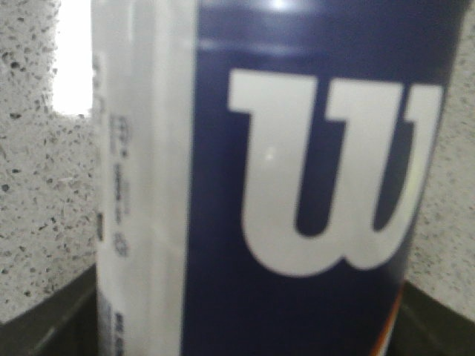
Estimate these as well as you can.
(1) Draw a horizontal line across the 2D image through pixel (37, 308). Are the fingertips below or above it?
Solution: Above.
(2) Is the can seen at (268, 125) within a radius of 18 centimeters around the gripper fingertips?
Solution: Yep.
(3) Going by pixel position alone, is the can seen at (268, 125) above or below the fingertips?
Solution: Above.
